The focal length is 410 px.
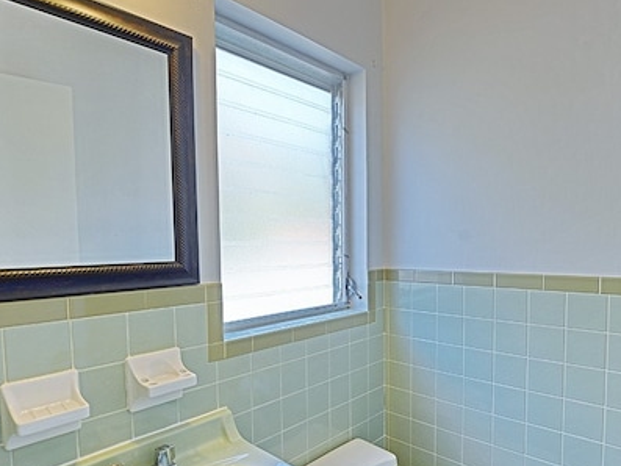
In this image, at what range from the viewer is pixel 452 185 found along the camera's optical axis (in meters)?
1.52

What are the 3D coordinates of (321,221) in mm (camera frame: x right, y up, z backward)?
(55, 42, -1698)

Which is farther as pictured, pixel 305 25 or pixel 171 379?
pixel 305 25

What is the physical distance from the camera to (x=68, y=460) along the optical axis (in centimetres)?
93

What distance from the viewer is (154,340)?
3.49ft

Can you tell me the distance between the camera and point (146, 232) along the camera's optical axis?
1.08 metres

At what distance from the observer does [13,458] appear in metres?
0.87

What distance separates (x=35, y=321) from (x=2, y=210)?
233mm

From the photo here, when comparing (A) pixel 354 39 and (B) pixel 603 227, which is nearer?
(B) pixel 603 227

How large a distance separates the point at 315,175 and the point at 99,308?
953 millimetres

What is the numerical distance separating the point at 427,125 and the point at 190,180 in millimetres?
946

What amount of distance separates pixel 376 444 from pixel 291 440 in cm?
52

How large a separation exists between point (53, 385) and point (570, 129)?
5.10 feet

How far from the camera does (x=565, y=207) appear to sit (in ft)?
4.11

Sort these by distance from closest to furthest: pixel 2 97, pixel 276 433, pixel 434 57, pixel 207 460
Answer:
pixel 2 97, pixel 207 460, pixel 276 433, pixel 434 57

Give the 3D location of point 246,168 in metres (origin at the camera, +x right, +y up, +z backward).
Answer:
(-0.21, 0.22, -1.46)

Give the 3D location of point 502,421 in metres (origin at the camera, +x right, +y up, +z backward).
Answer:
(0.70, -0.68, -1.37)

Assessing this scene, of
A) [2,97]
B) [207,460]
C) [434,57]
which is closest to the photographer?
[2,97]

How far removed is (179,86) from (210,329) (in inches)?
25.7

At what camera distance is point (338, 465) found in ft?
4.48

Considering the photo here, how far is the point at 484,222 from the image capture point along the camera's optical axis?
144 centimetres

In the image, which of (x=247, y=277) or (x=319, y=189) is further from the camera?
(x=319, y=189)

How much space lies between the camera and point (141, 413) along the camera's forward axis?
1034 mm
